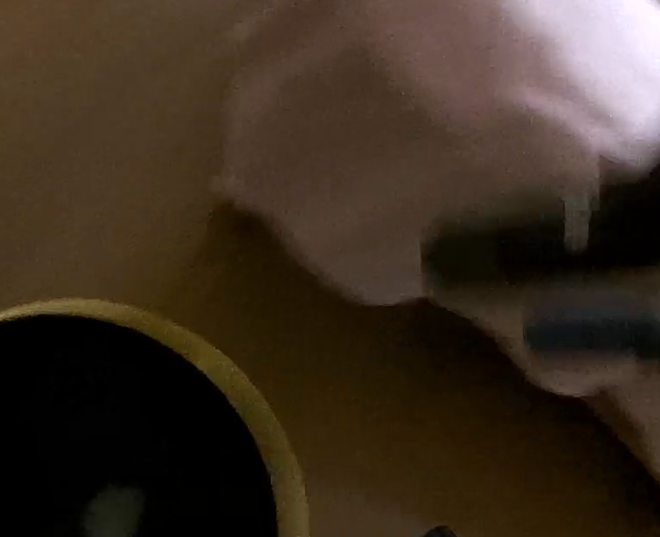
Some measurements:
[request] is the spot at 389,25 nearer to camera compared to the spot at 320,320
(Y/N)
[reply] Y.
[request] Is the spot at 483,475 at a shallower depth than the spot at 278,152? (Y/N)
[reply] N.
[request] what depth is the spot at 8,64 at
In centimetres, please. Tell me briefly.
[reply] The distance from the camera to the spot at 8,64 is 62.0 cm.
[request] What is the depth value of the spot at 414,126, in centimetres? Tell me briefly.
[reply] From the viewpoint of this photo, the spot at 414,126 is 35.8 cm away.
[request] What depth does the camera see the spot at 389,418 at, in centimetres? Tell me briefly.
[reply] The depth of the spot at 389,418 is 59.4 cm.
